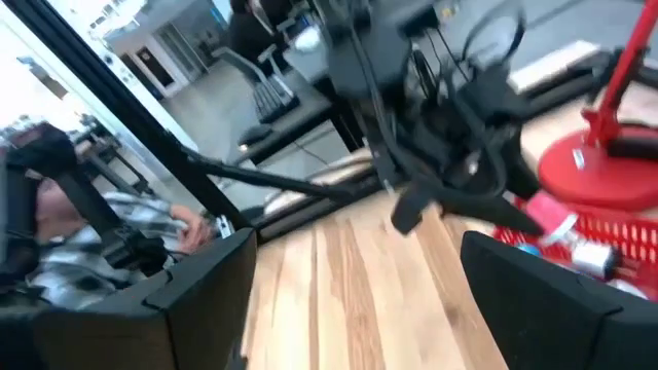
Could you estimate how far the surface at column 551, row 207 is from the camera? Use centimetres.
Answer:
27.3 centimetres from the camera.
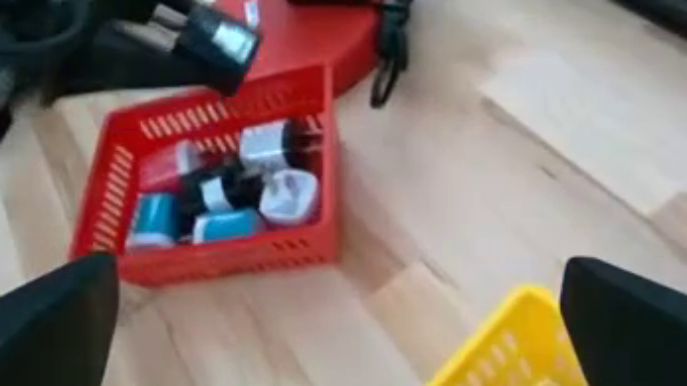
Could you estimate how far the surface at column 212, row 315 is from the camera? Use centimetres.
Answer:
36.3 centimetres from the camera.
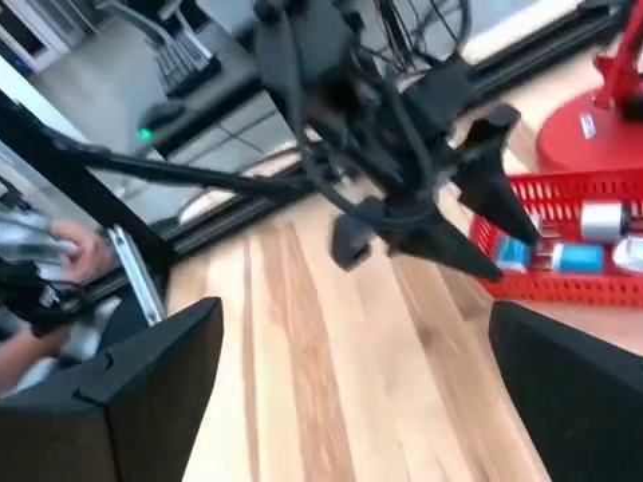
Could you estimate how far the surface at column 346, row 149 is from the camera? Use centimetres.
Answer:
32.1 centimetres from the camera.
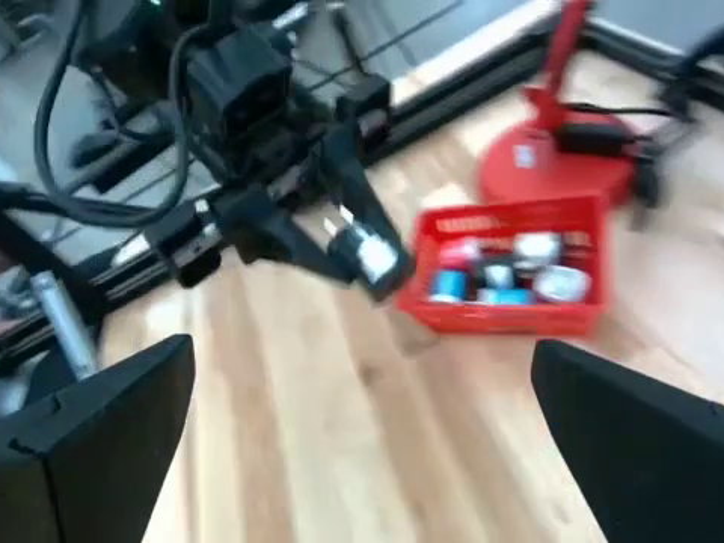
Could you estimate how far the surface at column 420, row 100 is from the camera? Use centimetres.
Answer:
66.5 centimetres from the camera.
